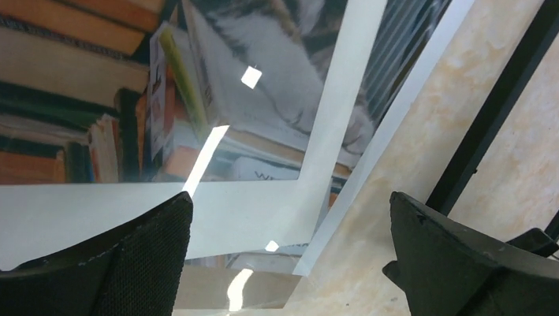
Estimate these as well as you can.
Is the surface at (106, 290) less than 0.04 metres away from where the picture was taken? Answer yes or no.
No.

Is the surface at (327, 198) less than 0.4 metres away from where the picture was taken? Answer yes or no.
Yes.

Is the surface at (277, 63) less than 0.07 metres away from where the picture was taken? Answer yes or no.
No.

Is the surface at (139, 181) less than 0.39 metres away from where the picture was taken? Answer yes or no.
Yes.

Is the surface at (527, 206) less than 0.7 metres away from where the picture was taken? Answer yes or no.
Yes.

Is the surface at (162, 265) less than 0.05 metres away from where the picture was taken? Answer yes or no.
No.

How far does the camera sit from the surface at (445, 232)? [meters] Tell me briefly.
The surface at (445, 232) lies at roughly 0.096 metres from the camera.

